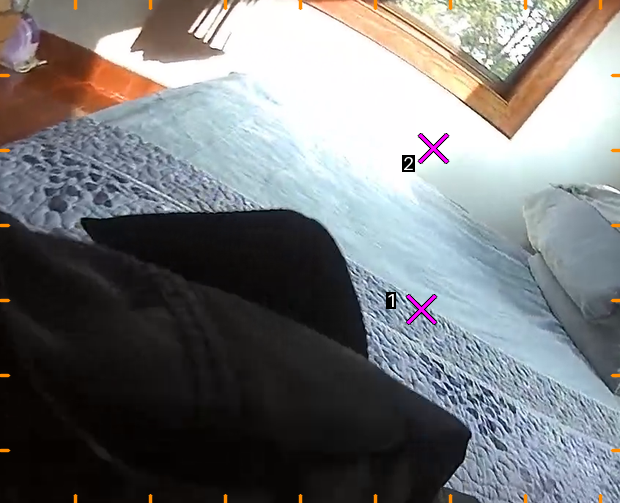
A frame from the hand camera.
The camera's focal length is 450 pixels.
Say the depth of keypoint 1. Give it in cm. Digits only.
74
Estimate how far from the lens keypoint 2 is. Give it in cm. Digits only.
206
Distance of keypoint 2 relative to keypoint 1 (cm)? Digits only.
150
